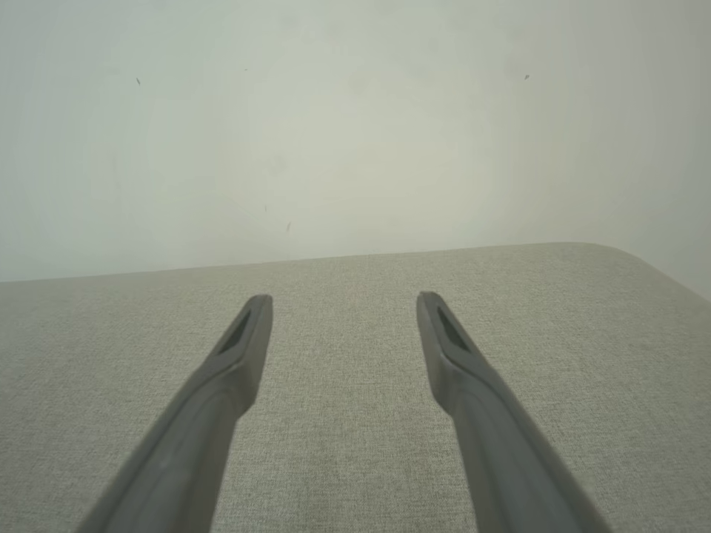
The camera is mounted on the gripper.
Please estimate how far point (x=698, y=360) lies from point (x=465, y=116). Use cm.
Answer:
~42.9cm
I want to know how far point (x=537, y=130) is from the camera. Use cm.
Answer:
I'd estimate 55.8cm.
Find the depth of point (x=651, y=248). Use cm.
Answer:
Close to 61.4cm.
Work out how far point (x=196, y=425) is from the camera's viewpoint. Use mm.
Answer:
Roughly 67mm.
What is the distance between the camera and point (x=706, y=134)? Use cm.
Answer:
Approximately 54.7cm.
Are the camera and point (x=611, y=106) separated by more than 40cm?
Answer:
yes
